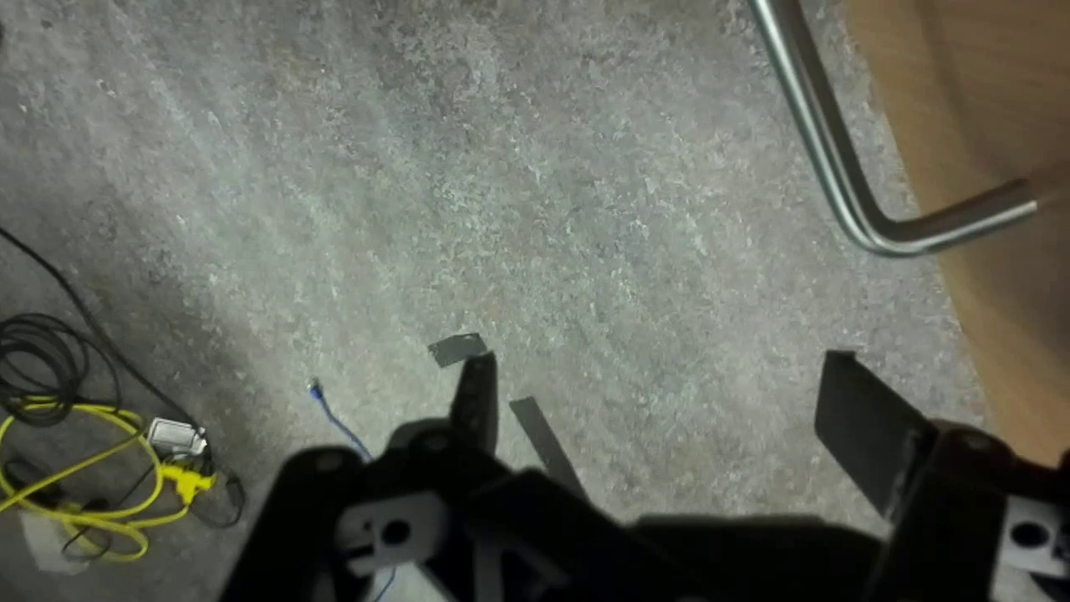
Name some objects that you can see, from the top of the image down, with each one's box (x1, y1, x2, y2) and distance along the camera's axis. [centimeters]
1. black cable: [0, 314, 123, 427], 121.2 cm
2. black tape strip: [428, 333, 488, 368], 108.6 cm
3. black tape strip: [509, 397, 587, 499], 112.3 cm
4. black cable: [0, 456, 67, 509], 140.4 cm
5. black cable: [189, 466, 246, 529], 132.1 cm

